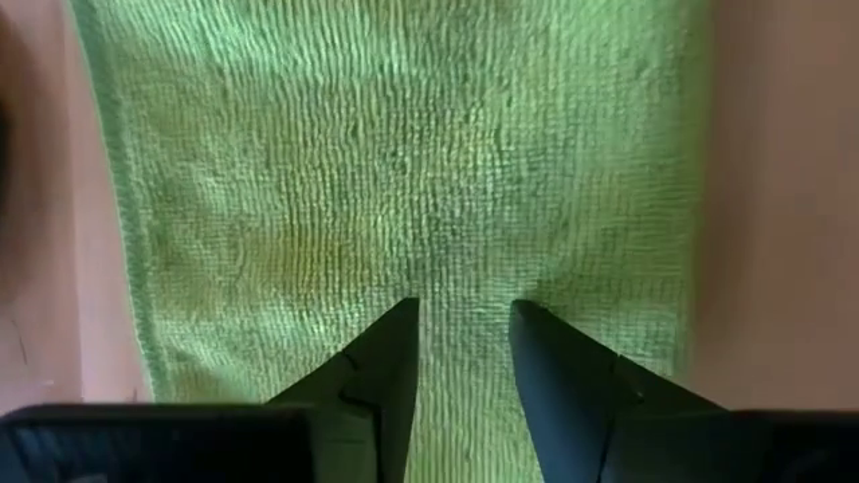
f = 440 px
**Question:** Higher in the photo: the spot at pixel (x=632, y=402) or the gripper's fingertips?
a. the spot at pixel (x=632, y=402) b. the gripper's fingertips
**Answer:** b

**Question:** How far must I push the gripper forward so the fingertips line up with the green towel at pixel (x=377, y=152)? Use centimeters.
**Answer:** 1.6 cm.

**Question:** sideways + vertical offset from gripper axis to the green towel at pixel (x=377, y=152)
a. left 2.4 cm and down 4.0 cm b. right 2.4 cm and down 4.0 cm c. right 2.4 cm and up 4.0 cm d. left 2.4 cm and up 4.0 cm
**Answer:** d

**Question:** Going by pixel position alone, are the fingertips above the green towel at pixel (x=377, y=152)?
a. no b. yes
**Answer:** a

